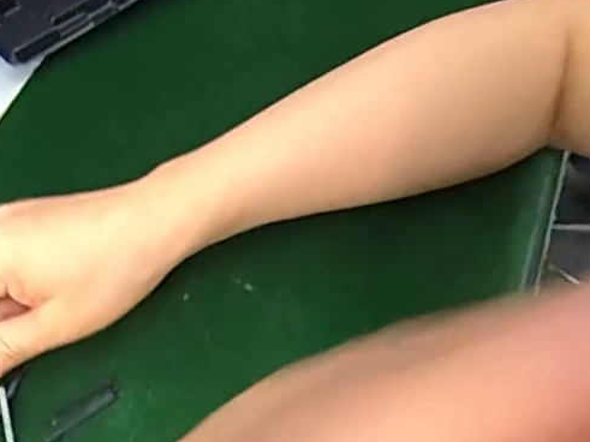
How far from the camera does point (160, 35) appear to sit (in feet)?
1.880

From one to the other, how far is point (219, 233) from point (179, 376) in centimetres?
6.8

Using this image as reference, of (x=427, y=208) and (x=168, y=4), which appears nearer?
(x=427, y=208)

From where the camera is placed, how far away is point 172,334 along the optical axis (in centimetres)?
32.0

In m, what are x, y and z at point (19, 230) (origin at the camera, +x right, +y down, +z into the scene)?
(-0.116, 0.004, 0.276)

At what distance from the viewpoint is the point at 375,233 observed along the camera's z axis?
354 mm

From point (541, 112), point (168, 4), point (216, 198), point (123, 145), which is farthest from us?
point (123, 145)

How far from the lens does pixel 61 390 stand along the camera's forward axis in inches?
11.91

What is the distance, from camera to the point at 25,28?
1.316 feet

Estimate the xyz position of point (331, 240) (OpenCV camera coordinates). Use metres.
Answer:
(0.017, 0.010, 0.349)

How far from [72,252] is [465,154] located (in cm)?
19.0

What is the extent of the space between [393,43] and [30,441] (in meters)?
0.257

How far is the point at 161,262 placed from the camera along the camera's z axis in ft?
0.983

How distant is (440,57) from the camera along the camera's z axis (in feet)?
1.120

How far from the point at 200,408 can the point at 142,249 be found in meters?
0.077

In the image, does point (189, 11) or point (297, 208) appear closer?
point (297, 208)

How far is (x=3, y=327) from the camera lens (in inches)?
11.13

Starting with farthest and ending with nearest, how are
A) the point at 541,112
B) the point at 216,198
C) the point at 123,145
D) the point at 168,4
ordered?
the point at 123,145 > the point at 168,4 > the point at 541,112 > the point at 216,198

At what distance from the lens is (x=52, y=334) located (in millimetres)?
285

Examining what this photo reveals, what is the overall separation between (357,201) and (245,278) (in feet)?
0.219

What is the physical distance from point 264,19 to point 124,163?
195mm

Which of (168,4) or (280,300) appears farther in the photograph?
(168,4)

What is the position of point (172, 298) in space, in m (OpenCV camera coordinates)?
(-0.060, 0.038, 0.329)
